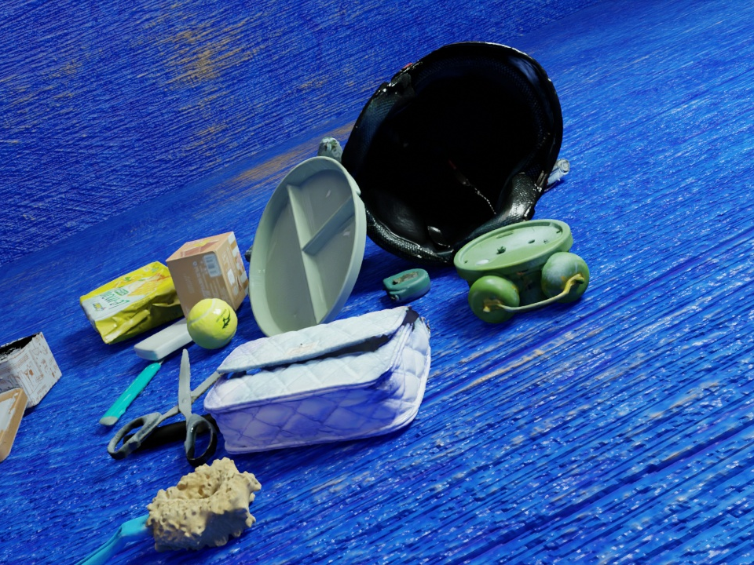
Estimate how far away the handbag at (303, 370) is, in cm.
65.5
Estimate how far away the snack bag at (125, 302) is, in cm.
118.6
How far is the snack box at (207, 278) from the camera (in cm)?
102.8
